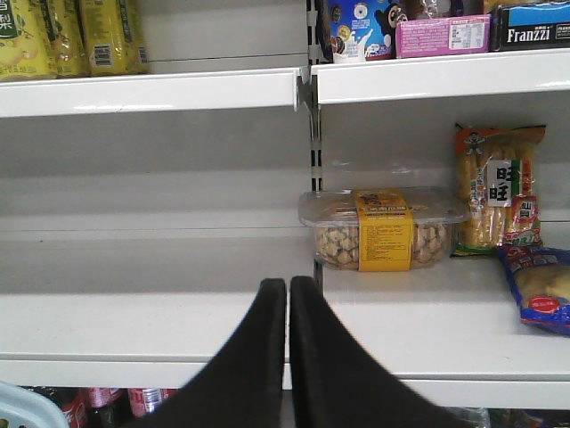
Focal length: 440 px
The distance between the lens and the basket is 0.35 m.
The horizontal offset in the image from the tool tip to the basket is 0.21 m left.
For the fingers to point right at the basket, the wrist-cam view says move down.
